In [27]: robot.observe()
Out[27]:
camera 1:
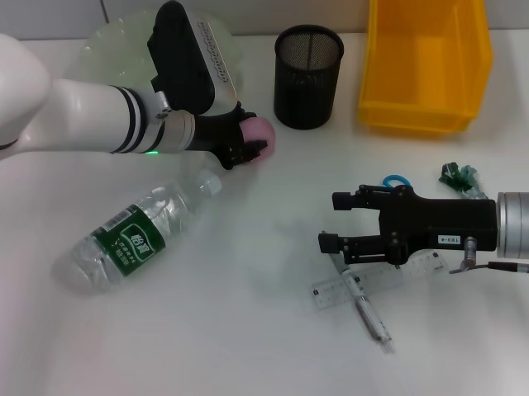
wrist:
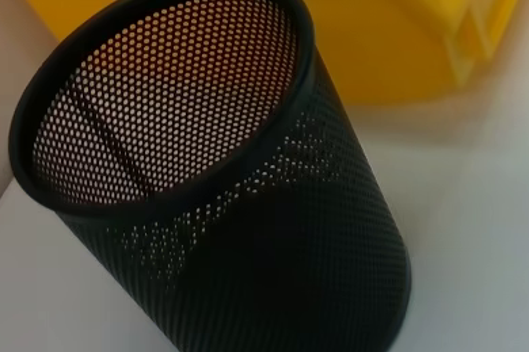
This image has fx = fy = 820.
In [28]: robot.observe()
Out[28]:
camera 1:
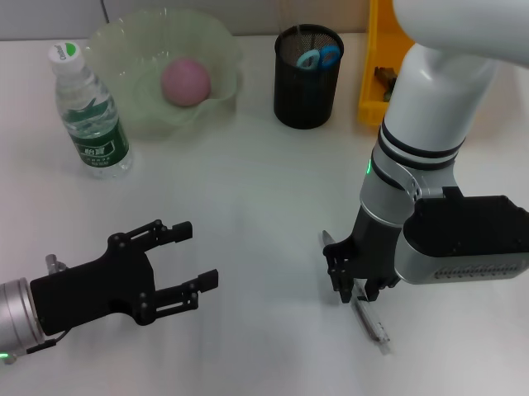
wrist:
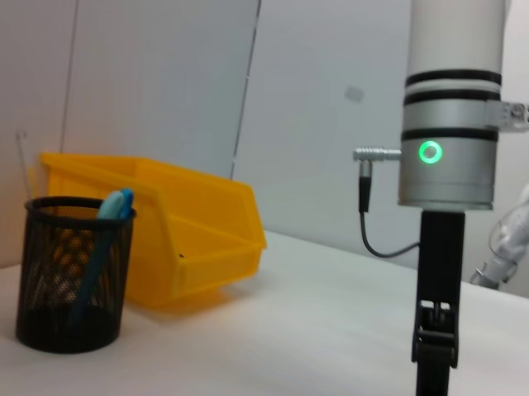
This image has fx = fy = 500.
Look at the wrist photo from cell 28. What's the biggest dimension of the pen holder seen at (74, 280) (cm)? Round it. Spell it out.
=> thirteen centimetres
